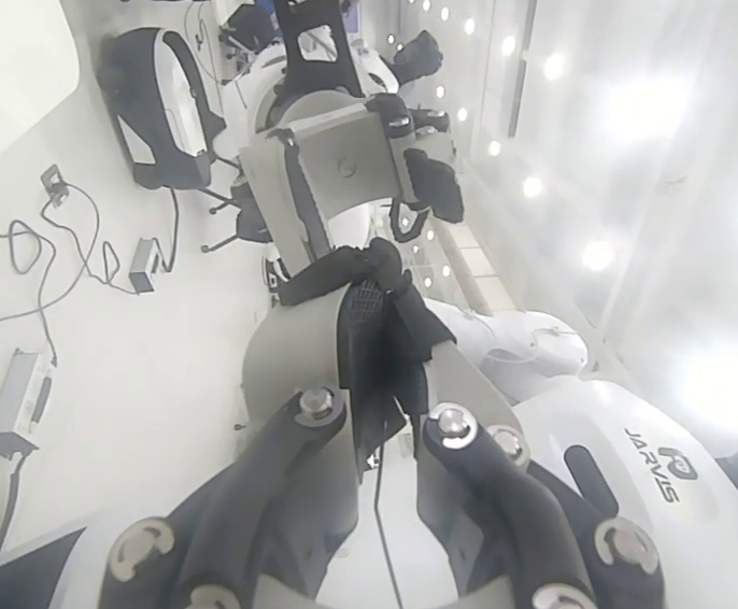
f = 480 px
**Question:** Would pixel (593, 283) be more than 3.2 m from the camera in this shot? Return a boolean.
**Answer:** True

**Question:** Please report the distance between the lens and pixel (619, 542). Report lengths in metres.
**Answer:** ~0.07 m.

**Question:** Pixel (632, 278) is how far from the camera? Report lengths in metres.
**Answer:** ~4.83 m.

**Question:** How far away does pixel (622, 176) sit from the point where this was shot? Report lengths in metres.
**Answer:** ~4.76 m.

